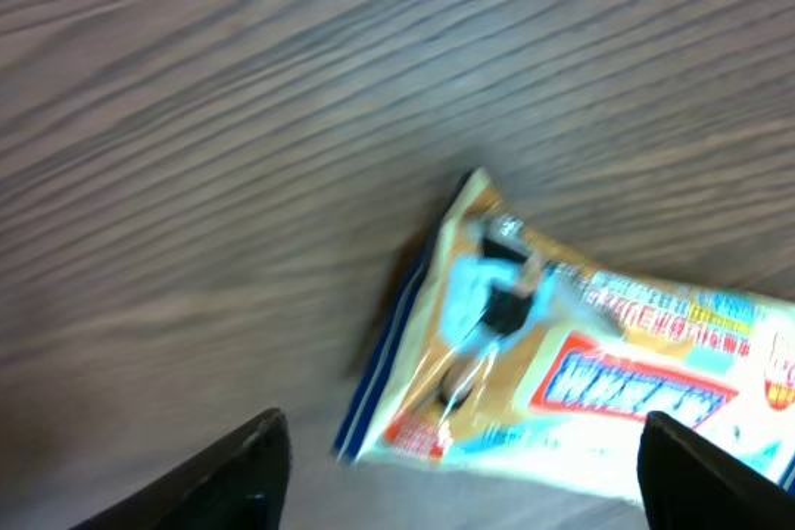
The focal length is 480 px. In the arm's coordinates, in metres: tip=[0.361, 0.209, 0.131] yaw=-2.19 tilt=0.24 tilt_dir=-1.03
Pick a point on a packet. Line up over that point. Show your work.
Packet: at (541, 346)
Where the gripper would land: (439, 295)
Error right in the image ≈ 0.042 m
Error up in the image ≈ -0.021 m
Image right, in the arm's axes = (cos(yaw), sin(yaw)) = (cos(-2.19), sin(-2.19)) = (-0.580, -0.814)
Image up, in the arm's axes = (-sin(yaw), cos(yaw)) = (0.814, -0.580)
Move = error right * image right + error up * image up = 0.042 * (-0.580, -0.814) + (-0.021) * (0.814, -0.580) = (-0.041, -0.022) m
New position = tip + move = (0.361, 0.209) + (-0.041, -0.022) = (0.320, 0.187) m
Distance to move = sqrt((-0.041)^2 + (-0.022)^2) = 0.047 m
Already lined up (within 0.02 m)? 0.047 >= 0.02, so no
